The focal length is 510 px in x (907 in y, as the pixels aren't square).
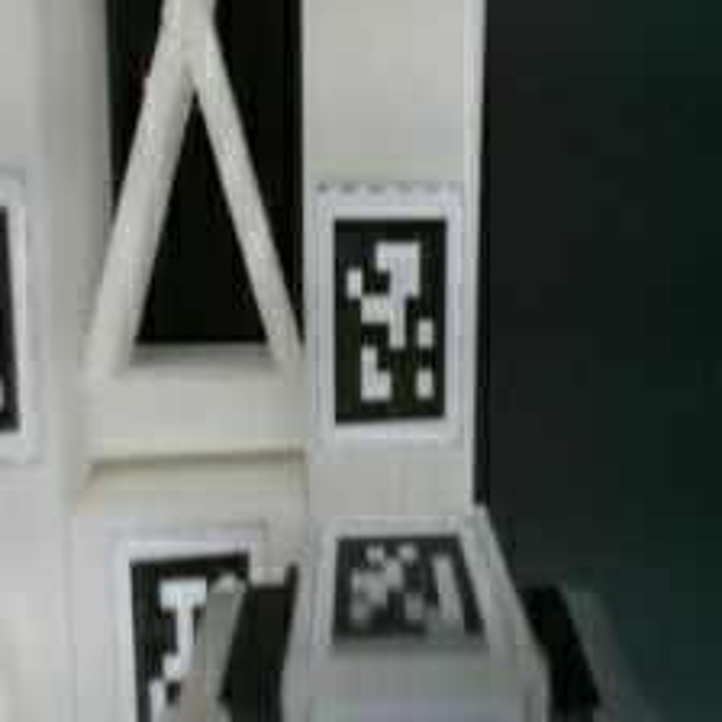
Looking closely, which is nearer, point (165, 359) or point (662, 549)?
point (165, 359)

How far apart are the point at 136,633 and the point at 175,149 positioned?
0.045 m

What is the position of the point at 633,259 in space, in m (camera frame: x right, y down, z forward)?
(0.071, -0.014, 0.137)

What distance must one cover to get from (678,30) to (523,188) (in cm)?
4.7

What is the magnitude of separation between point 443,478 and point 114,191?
0.071m

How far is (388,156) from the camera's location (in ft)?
0.262

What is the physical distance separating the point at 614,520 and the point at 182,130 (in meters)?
0.125

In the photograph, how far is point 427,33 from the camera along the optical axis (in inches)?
3.12

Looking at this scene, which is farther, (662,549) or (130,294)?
(662,549)

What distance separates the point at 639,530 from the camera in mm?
144

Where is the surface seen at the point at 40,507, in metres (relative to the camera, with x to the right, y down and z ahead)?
(-0.049, 0.013, 0.077)

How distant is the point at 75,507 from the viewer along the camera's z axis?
0.080 metres

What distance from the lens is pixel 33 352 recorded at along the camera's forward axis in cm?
7.6

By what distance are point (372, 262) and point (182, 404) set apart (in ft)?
0.115

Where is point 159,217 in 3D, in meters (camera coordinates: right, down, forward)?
(-0.036, -0.013, 0.088)

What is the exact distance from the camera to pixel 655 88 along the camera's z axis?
134mm

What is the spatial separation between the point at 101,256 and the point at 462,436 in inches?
2.67

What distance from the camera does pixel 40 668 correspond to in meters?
0.079

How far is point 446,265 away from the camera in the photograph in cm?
8.3

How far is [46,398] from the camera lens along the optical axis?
0.076 metres

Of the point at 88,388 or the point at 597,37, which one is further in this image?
the point at 597,37
